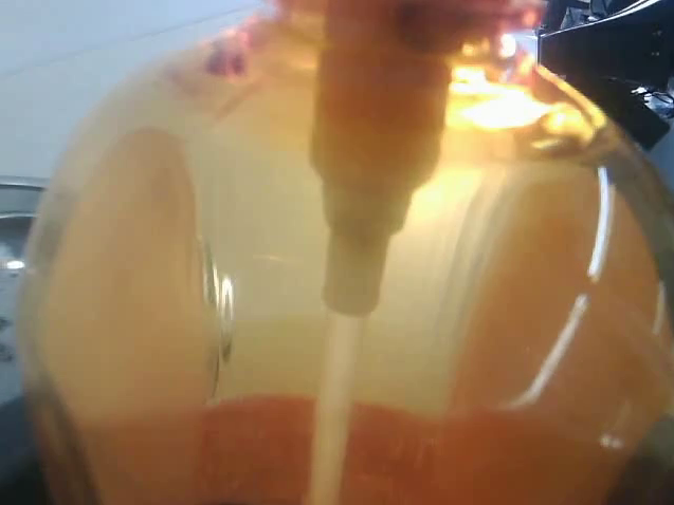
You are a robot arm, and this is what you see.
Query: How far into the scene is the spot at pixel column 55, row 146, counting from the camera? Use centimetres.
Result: 45.0 centimetres
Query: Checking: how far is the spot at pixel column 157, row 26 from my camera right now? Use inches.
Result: 31.7 inches
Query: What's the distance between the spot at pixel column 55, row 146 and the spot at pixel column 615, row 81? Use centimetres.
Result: 43.7 centimetres
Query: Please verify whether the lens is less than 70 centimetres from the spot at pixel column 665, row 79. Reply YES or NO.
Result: YES
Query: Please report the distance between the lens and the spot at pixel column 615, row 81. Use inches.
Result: 12.9 inches
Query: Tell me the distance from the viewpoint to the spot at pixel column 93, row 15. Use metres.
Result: 0.670 metres
